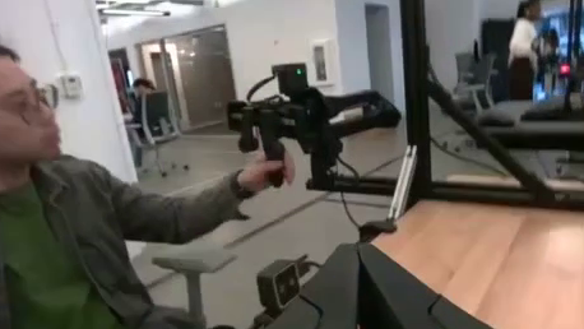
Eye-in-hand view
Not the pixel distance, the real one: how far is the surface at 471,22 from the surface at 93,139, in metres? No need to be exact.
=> 4.34 metres
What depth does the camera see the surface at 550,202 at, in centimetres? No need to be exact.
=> 67 centimetres
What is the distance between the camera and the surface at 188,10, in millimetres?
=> 5265 millimetres
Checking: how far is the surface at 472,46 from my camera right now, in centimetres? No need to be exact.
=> 493 centimetres
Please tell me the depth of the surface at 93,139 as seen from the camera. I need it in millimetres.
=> 2568 millimetres
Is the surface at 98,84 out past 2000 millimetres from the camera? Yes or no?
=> Yes
